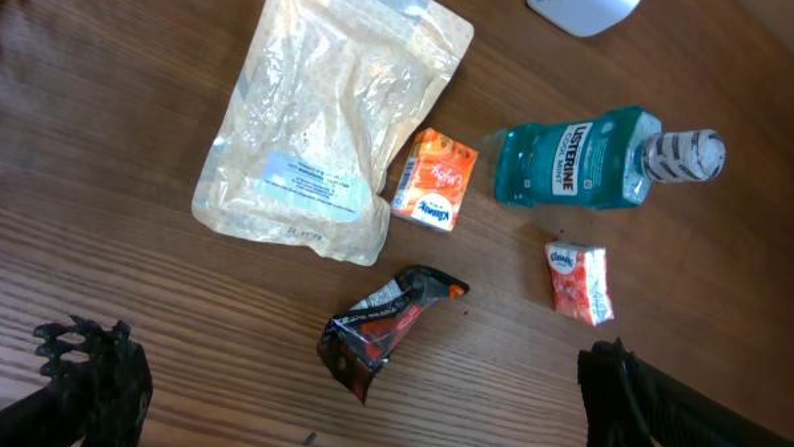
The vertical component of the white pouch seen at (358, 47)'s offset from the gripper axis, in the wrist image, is 4.2 cm up.
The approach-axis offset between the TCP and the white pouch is 27.0 cm.
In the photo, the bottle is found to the right of the gripper.
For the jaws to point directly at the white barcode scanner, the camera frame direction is up.
